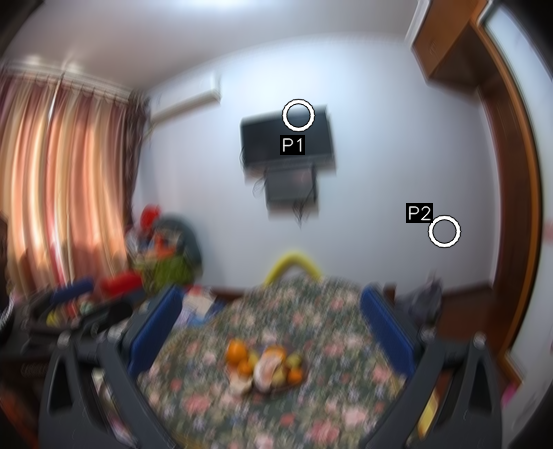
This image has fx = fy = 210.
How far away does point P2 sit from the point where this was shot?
about 4.6 feet
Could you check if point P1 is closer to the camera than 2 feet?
nope
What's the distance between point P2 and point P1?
about 5.3 feet
